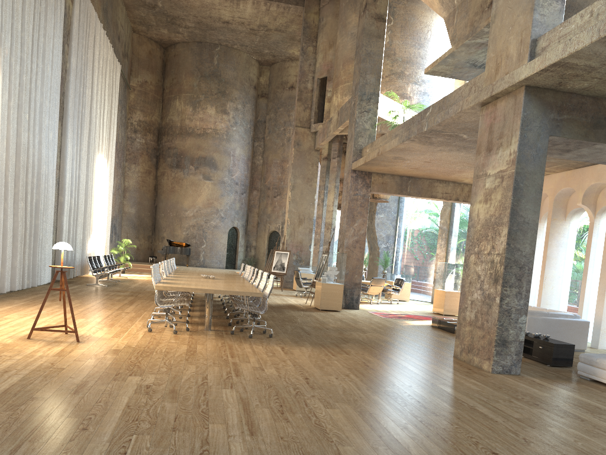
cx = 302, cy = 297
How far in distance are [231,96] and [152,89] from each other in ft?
13.3

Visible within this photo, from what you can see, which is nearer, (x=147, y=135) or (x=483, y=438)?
(x=483, y=438)

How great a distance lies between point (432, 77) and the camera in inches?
688

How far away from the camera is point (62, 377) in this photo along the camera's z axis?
5.07m

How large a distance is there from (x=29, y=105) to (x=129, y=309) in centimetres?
527

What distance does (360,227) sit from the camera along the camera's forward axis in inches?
572

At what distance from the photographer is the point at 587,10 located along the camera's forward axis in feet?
19.3

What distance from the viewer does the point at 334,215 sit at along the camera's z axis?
67.6ft

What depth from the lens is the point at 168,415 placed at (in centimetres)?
422

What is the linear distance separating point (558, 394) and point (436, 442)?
2.85 metres

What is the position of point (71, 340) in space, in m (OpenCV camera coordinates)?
(-3.07, 0.56, 6.90)

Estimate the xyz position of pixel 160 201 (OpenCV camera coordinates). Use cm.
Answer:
(-755, -507, 2747)

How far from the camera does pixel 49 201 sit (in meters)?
13.4

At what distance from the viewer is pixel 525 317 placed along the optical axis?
7.15 m

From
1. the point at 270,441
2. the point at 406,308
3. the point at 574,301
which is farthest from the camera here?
the point at 574,301

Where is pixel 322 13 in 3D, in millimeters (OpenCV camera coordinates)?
(777, -11145, 20390)

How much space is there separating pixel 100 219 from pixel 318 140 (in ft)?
29.4

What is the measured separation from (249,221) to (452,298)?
53.6ft

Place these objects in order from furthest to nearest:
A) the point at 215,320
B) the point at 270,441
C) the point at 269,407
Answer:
1. the point at 215,320
2. the point at 269,407
3. the point at 270,441

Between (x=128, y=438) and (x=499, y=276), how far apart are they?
5369 mm

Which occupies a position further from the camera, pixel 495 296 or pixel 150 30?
pixel 150 30

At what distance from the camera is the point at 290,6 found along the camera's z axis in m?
20.7

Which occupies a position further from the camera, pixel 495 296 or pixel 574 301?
pixel 574 301
